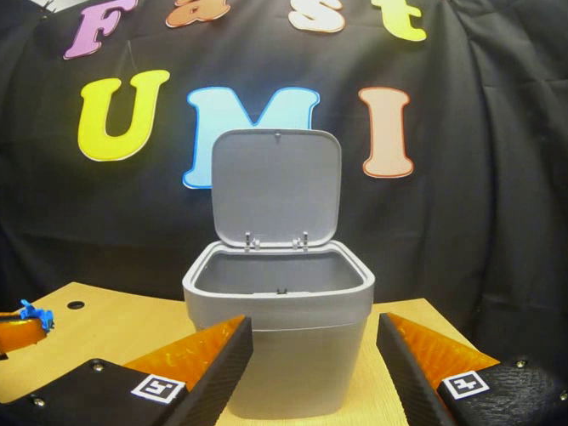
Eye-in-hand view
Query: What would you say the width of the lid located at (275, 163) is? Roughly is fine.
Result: Probably around 20 cm.
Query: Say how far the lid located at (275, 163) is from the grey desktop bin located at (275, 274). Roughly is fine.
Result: My estimate is 20 cm.
